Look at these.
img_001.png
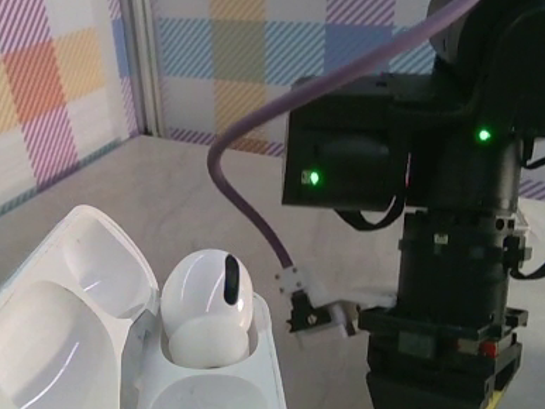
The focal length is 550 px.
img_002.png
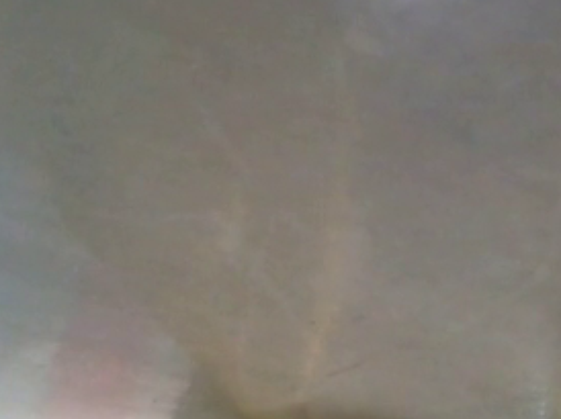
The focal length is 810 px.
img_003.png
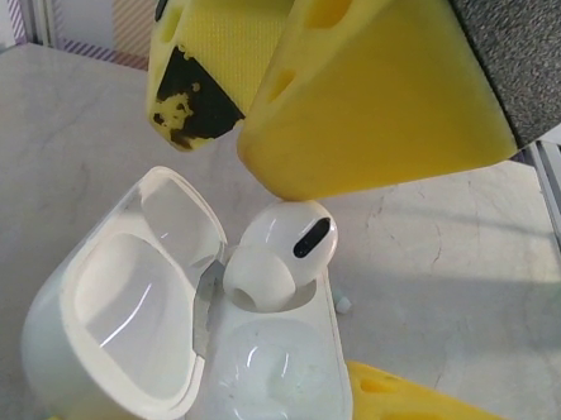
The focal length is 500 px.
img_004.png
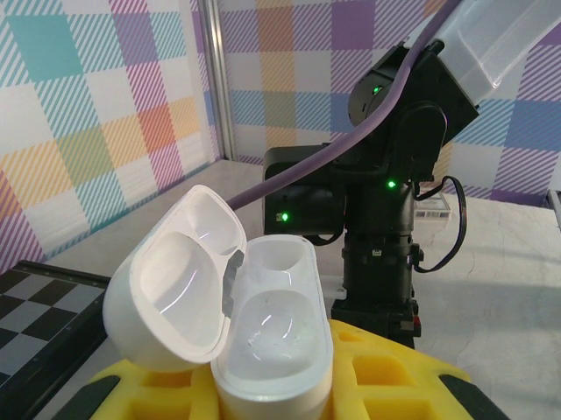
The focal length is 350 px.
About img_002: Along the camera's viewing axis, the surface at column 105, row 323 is 66 mm out.
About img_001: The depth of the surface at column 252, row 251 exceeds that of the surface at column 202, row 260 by 476 mm.
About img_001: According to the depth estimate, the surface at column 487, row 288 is 292 mm from the camera.
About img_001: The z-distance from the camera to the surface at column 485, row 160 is 288 mm.
